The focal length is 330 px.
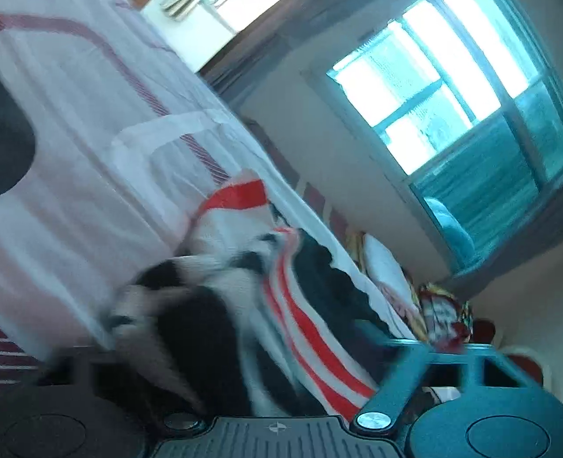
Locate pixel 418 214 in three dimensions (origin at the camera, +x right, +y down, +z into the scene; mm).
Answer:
(851, -95, 1916)

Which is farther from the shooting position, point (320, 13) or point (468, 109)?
point (468, 109)

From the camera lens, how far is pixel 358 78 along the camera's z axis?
1716 millimetres

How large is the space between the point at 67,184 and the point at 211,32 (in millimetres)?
3202

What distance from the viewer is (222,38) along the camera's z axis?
2694 mm

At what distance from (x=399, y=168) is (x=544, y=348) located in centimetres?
148.4

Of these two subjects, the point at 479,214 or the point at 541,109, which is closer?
the point at 541,109

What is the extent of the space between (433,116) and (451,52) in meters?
0.429

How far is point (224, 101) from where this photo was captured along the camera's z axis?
1.563m

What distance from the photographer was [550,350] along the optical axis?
140.9 centimetres

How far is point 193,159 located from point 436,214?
2.455 m

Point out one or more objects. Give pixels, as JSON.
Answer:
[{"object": "striped garment", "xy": [303, 330]}]

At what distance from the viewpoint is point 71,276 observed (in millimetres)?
107

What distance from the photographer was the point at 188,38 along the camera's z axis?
267.5 centimetres

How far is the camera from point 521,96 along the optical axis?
1.557 meters

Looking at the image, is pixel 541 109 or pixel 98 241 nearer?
pixel 98 241

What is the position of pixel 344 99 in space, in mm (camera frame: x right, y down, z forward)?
(344, -707, 1681)

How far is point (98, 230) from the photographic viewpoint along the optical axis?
13.0 centimetres
